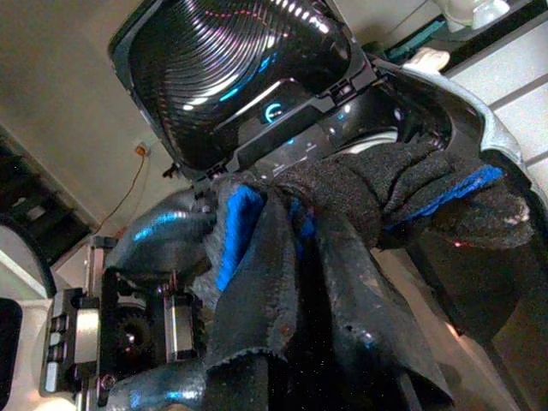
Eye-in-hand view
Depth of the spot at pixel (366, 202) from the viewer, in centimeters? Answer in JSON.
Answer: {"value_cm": 10.8}
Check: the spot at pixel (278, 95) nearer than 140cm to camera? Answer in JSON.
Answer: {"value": true}
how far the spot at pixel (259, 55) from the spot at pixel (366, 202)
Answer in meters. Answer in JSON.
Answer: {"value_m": 0.659}
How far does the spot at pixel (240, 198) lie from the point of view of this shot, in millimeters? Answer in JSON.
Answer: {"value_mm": 88}
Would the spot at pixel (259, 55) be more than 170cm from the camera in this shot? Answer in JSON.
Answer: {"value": false}
